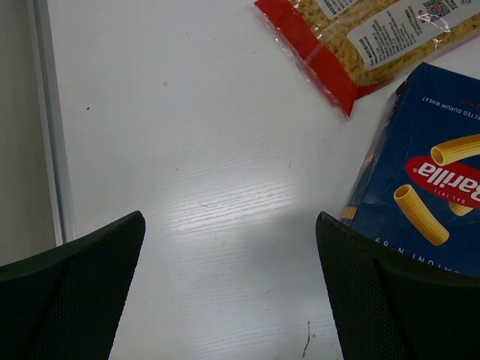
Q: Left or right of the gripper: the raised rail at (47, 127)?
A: left
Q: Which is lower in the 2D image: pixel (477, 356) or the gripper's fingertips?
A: pixel (477, 356)
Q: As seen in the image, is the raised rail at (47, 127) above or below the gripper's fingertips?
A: above
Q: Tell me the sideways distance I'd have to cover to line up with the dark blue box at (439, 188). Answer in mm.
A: right by 185
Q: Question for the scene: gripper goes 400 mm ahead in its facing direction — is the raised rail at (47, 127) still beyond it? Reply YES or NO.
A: NO
